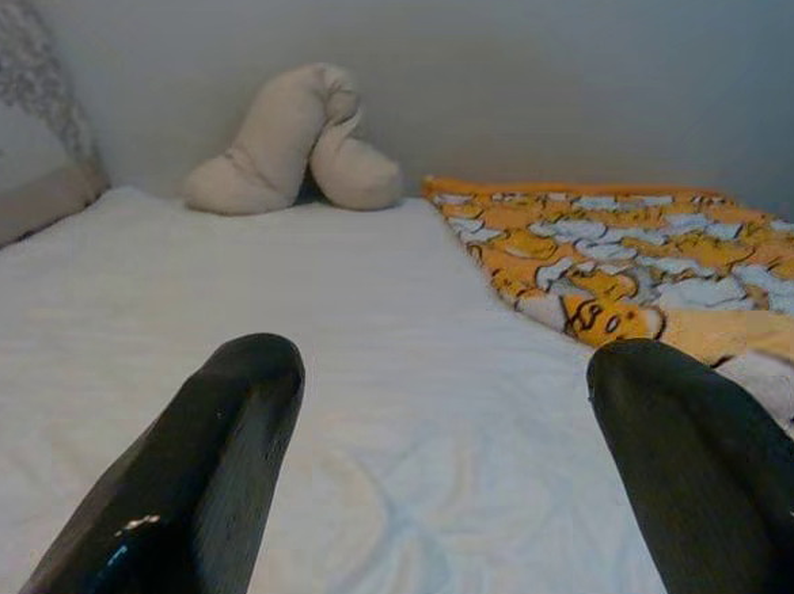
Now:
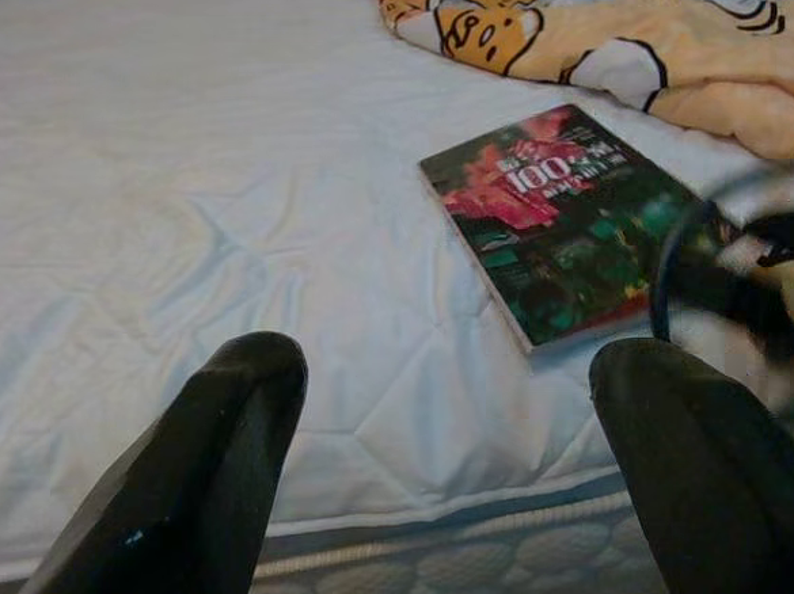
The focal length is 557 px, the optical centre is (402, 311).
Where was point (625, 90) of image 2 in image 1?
[772, 400]
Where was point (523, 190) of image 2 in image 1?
hidden
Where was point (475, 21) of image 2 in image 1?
[599, 310]
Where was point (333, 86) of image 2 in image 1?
[466, 349]
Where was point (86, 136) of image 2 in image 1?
hidden
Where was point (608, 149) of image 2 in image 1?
hidden
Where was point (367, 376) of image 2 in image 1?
out of view
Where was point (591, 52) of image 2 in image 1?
[728, 358]
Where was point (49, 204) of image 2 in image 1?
hidden
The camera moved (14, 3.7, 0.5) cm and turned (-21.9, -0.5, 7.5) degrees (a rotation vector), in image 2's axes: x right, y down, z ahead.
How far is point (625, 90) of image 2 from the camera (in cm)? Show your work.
Same point in image 1: (772, 400)
Lens distortion: small
With the camera's turn undone = (772, 400) rotated by (21.9, 0.5, -7.5) degrees = (785, 133)
Parallax in x = 785 - 625 = 160 px
Pixels from centre = 785 - 402 = 383 px
Depth = (focal length × move right - pixels from centre × move ahead) / parallax = (557 × 14 - 383 × 0.5) / 160 = (7798 - 191.5) / 160 = 7606.5 / 160 = 47.5 cm
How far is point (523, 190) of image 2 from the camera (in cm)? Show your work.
Same point in image 1: hidden, so can't triangulate
Depth by eye ≈ 39.4 cm
